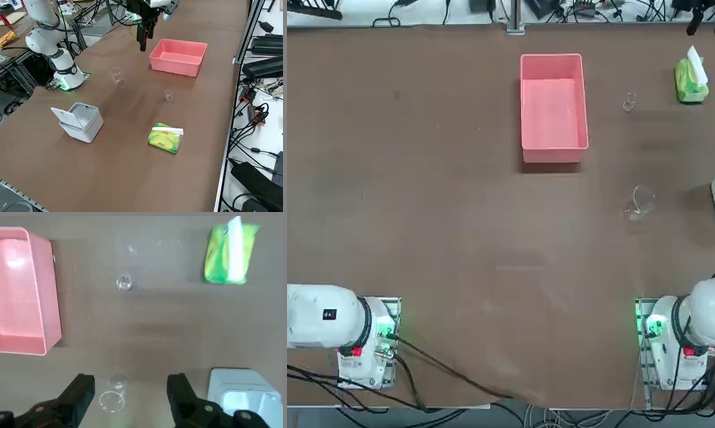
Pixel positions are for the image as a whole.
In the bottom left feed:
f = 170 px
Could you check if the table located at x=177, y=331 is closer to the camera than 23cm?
No.
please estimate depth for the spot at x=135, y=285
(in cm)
49.8cm or so.
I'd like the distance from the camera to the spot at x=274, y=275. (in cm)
Looks like 45.9cm.
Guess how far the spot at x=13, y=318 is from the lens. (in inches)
That's 22.0in.
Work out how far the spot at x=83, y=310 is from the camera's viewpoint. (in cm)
53.4cm or so.
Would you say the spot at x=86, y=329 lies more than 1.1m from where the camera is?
No.
